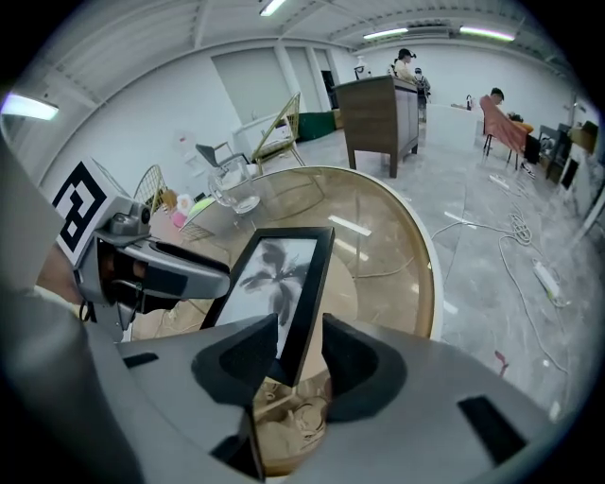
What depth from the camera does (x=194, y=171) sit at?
1.900m

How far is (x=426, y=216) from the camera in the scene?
645 millimetres

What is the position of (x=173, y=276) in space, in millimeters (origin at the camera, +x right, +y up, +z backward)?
(-100, -23, -88)

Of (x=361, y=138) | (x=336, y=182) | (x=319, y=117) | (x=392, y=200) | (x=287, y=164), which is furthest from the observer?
(x=319, y=117)

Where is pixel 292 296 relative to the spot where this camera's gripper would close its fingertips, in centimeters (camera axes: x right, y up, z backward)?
(-0.1, 1.1, -1.0)

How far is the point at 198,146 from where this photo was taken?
1.316m

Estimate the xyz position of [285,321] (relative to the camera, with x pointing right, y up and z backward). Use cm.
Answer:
(-1.3, -6.1, -10.8)

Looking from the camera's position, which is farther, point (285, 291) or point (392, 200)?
point (392, 200)

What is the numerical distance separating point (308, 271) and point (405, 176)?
1.316 metres

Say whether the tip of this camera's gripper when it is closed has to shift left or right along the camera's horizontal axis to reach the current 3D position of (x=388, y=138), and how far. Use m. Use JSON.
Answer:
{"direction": "right", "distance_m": 0.621}

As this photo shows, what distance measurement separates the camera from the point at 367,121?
2.582ft

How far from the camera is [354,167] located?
1195mm

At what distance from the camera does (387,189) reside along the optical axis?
0.196 m

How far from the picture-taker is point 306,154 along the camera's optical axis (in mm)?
2017

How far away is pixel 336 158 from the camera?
1559 mm

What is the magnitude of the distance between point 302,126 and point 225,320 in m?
3.567

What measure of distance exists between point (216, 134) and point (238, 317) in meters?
3.202

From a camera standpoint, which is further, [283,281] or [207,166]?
[207,166]

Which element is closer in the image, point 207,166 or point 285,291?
point 285,291

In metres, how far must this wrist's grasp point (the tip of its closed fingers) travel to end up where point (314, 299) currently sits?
0.021

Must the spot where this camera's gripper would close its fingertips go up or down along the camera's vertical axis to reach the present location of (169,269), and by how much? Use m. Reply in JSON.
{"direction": "up", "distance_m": 0.035}

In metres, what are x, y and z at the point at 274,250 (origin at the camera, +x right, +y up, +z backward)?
(-0.028, -0.003, -0.144)

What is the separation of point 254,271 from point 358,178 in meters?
0.247

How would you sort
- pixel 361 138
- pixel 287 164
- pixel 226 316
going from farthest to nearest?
pixel 287 164 → pixel 361 138 → pixel 226 316

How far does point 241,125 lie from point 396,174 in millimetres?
2912

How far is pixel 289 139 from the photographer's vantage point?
2.324ft

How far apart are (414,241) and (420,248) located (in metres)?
0.014
